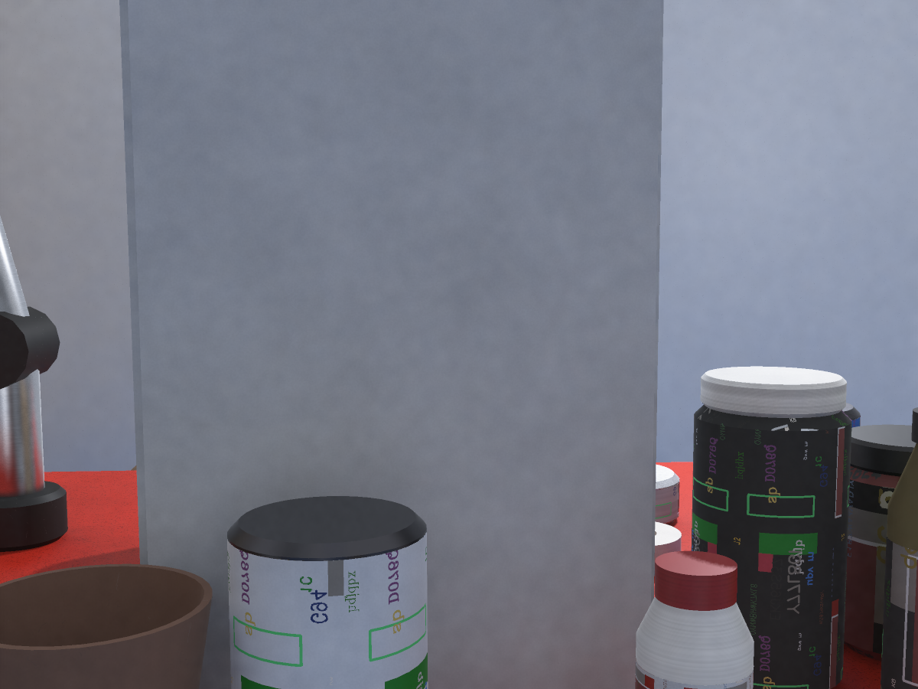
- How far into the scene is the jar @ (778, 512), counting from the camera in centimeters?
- From where the picture was taken, the jar @ (778, 512) is about 48.6 cm away.
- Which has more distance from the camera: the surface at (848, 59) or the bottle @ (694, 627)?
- Between the surface at (848, 59) and the bottle @ (694, 627), the one that lies farther from the camera is the surface at (848, 59).
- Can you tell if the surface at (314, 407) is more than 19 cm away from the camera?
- Yes
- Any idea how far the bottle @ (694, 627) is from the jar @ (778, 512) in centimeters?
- In the real scene, the bottle @ (694, 627) and the jar @ (778, 512) are separated by 11.3 cm, point to point.
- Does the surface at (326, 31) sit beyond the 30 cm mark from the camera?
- Yes
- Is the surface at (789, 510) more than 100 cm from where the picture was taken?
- No
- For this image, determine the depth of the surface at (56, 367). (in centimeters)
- The distance between the lens and the surface at (56, 367) is 446.0 cm.
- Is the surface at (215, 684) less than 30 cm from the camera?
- No
